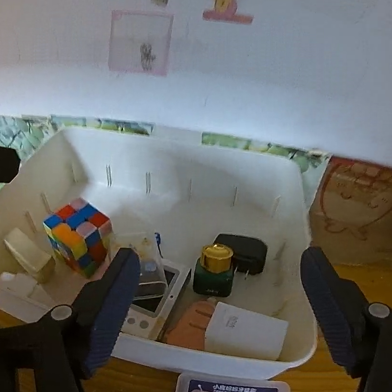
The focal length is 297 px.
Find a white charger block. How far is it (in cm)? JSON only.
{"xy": [248, 330], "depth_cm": 18.6}
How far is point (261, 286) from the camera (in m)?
0.296
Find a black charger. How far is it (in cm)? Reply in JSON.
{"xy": [243, 251], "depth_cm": 30.3}
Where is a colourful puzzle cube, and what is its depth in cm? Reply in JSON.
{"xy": [79, 237], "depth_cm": 25.6}
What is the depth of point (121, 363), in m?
0.212
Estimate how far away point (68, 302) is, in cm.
24.7
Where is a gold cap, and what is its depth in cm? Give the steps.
Location: (216, 268)
Edges: (202, 256), (231, 261)
Size in the image = √((231 - 202)² + (261 - 256)²) = 29 px
True size ≈ 2.8 cm
Depth = focal length · true size / size in the image = 297 · 2.8 / 29 = 28.7 cm
